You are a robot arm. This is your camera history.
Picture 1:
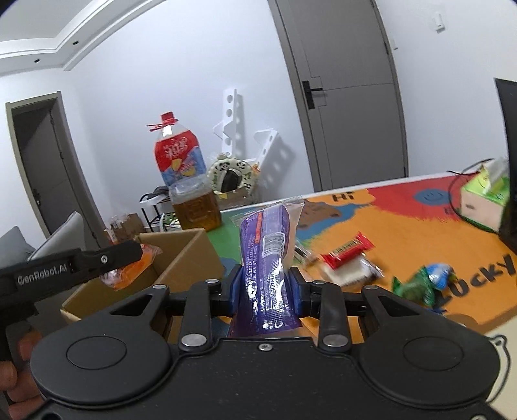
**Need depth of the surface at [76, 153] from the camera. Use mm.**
2136 millimetres.

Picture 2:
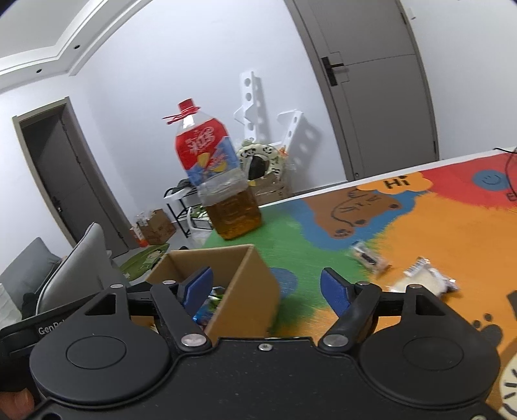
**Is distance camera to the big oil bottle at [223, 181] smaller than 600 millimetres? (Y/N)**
Y.

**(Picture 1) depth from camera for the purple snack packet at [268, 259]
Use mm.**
131 millimetres.

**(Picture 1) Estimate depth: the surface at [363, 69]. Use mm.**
1553 millimetres.

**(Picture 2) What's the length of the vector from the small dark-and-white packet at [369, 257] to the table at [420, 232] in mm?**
105 millimetres.

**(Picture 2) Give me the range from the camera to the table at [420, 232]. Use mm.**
310 millimetres.

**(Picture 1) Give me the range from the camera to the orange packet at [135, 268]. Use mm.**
174 millimetres.

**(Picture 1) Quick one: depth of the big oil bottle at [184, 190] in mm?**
526 millimetres.

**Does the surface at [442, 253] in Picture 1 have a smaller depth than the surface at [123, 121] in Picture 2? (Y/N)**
Y.

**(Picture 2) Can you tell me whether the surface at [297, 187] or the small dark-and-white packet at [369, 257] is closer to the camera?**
The small dark-and-white packet at [369, 257].

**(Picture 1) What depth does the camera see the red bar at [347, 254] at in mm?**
293 millimetres.

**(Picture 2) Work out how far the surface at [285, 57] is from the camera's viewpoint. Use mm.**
1529 millimetres.

